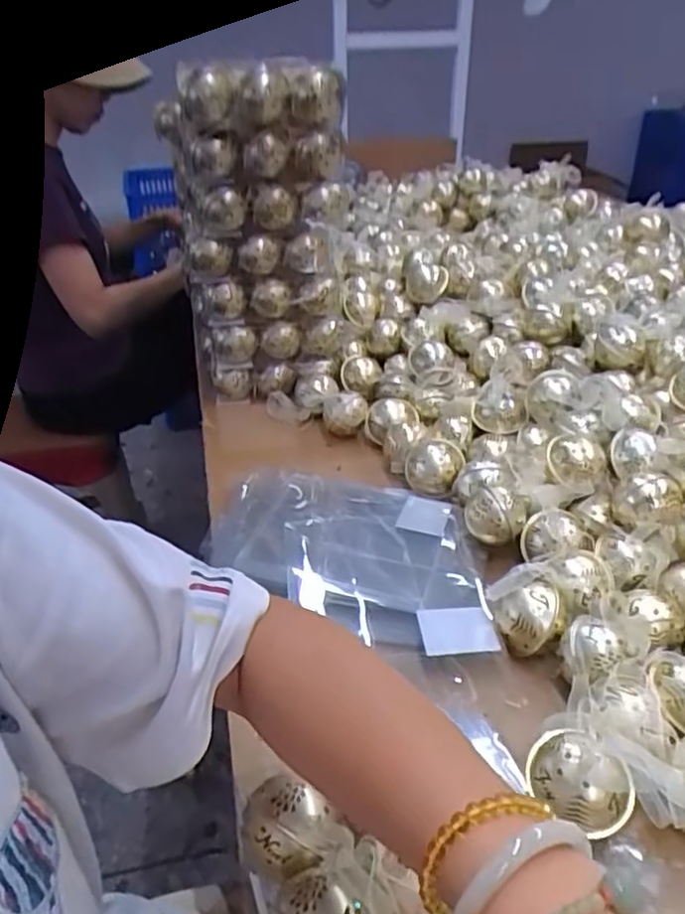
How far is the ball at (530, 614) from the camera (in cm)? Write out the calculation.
Endpoints: (497, 630), (561, 599)
Physical span ≈ 5.5 cm
Span in the image = √((561 − 497)² + (630 − 599)²) = 71 px
Focal length ≈ 680 px
Distance from the camera = focal length × physical span ÷ span in the image = 680 × 5.5 ÷ 71 = 52.7 cm
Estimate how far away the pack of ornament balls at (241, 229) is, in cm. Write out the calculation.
Endpoints: (249, 61), (263, 398)
Physical span ≈ 42.5 cm
Span in the image = √((263 − 249)² + (398 − 61)²) = 337 px
Distance from the camera = focal length × physical span ÷ span in the image = 680 × 42.5 ÷ 337 = 85.8 cm
